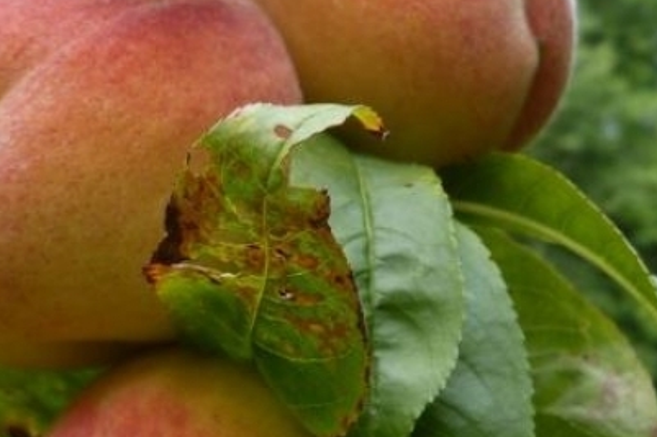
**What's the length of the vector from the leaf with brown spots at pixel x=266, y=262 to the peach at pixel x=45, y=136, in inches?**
1.8 inches

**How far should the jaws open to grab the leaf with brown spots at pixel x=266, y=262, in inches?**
1.1 inches

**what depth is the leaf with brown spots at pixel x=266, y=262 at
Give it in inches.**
13.5 inches

